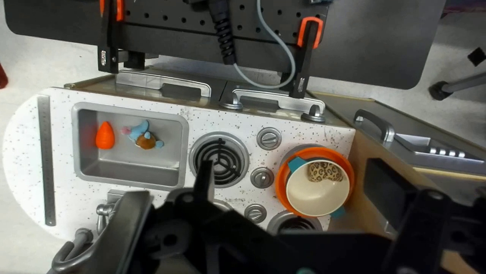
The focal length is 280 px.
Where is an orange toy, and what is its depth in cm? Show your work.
Pixel: (105, 136)
Edges: (105, 121), (105, 149)
Size in pixels = 149 - 121 = 28 px
Actual size ~ 6.9 cm
Depth = focal length * actual size / size in pixels = 280 * 6.9 / 28 = 69.0 cm
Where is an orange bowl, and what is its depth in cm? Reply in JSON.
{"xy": [282, 186], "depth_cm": 58.1}
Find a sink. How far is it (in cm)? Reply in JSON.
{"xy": [133, 173], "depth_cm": 67.8}
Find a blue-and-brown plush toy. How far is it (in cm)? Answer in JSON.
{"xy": [142, 137], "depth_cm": 65.0}
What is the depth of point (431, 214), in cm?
9.0
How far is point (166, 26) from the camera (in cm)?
38.2
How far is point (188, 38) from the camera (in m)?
0.388
